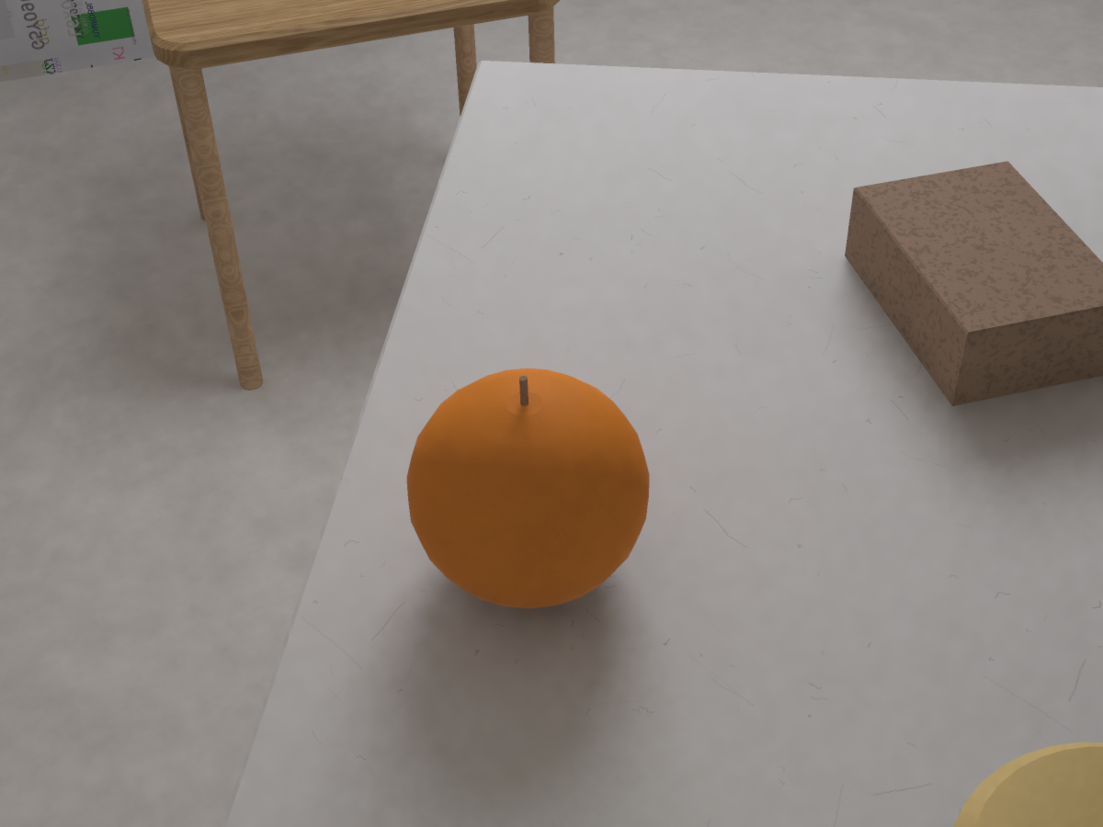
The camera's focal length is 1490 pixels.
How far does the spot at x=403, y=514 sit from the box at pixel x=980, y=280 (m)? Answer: roughly 0.233 m
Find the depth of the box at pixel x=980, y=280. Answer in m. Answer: Roughly 0.562 m.
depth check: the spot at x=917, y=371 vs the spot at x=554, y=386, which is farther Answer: The spot at x=917, y=371 sits farther back.
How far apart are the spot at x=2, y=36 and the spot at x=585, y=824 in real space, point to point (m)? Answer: I get 2.222 m.
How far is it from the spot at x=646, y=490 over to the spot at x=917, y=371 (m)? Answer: Somewhere around 0.158 m.
